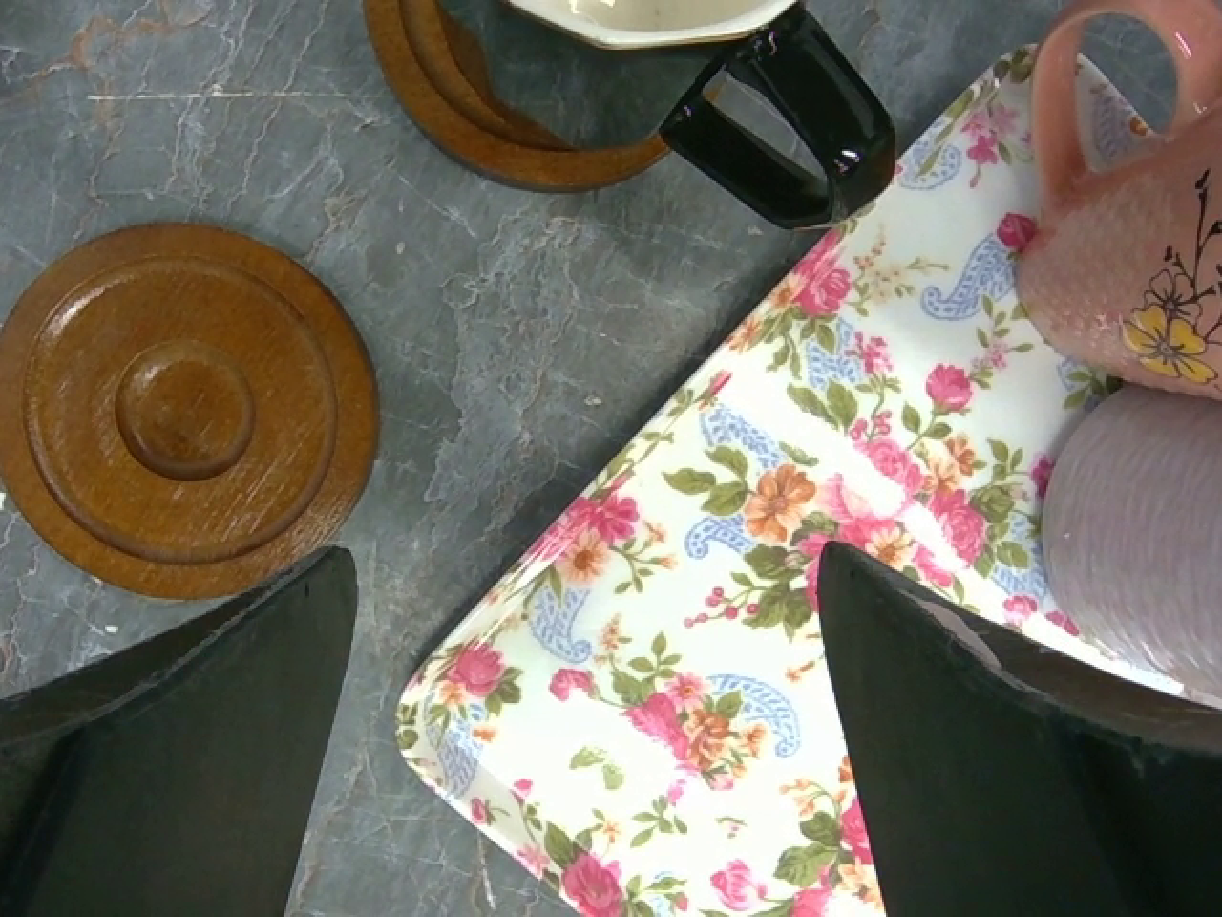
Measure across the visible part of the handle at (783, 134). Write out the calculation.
Real size: about 3.9 cm
Opposite edges: (720, 55), (848, 217)
Size in the image = sqrt((848 - 720)^2 + (217 - 55)^2) = 206 px
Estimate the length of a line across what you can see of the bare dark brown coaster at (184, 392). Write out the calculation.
Real size: about 10.9 cm
Opposite edges: (17, 505), (343, 310)
Size in the image = sqrt((343 - 17)^2 + (505 - 310)^2) = 380 px
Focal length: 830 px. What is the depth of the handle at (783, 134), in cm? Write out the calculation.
Depth = focal length * real size / size in the image = 830 * 3.9 / 206 = 15.7 cm
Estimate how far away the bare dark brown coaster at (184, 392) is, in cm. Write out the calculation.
Depth = focal length * real size / size in the image = 830 * 10.9 / 380 = 23.8 cm
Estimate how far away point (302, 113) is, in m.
0.243
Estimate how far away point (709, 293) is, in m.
0.259
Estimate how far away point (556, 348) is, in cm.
25.7
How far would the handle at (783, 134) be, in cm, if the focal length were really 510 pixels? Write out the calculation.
Depth = focal length * real size / size in the image = 510 * 3.9 / 206 = 9.7 cm
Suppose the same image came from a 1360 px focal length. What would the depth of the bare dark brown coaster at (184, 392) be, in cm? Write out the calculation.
Depth = focal length * real size / size in the image = 1360 * 10.9 / 380 = 39.0 cm
